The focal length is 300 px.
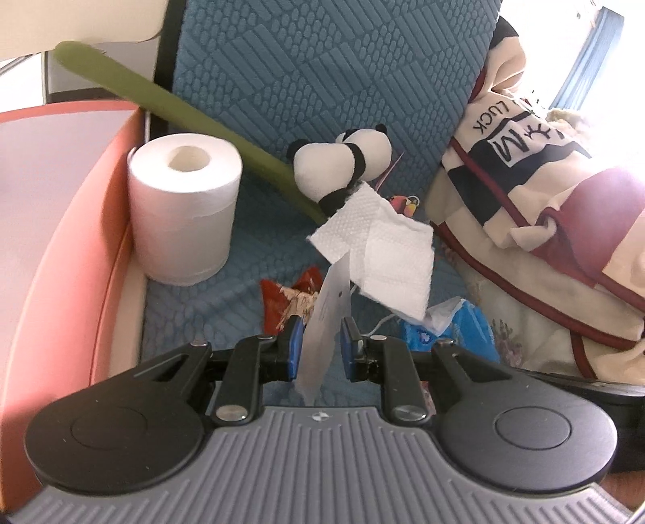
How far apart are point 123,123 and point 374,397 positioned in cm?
31.1

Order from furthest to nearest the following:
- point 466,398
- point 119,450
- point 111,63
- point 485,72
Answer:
point 485,72
point 111,63
point 466,398
point 119,450

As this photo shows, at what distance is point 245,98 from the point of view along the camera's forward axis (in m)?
0.277

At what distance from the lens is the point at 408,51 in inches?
11.10

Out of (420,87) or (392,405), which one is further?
(420,87)

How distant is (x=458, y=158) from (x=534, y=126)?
118 millimetres

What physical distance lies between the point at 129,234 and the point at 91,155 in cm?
12.0

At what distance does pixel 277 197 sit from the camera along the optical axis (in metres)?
0.332

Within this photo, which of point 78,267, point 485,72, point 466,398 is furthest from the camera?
point 485,72

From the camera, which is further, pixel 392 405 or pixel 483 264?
pixel 483 264

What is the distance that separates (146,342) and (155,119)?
219 millimetres

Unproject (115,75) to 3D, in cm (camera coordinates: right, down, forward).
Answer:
(-19.7, -17.0, 20.0)

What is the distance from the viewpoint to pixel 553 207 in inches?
9.52

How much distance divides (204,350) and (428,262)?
244 millimetres

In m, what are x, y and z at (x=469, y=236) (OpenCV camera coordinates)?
(0.185, -0.023, 0.355)

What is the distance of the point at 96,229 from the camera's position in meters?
0.163

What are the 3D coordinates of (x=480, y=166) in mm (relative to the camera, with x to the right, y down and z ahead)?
(193, -108, 329)

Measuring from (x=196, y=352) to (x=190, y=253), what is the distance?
0.532 feet

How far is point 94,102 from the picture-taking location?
217mm

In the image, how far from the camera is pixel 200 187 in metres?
0.197

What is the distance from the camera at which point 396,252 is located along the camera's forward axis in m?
0.281

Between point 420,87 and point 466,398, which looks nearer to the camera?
point 466,398

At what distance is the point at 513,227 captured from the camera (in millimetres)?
296
